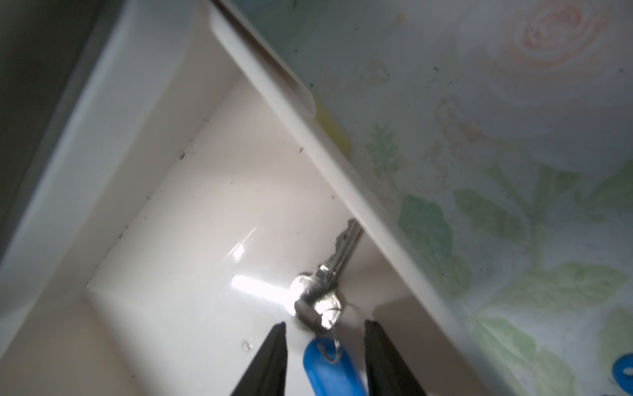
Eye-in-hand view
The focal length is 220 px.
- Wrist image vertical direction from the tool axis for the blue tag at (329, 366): down
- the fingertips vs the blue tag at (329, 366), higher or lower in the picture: higher
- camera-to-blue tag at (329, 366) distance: 0.10 meters
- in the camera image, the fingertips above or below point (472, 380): above
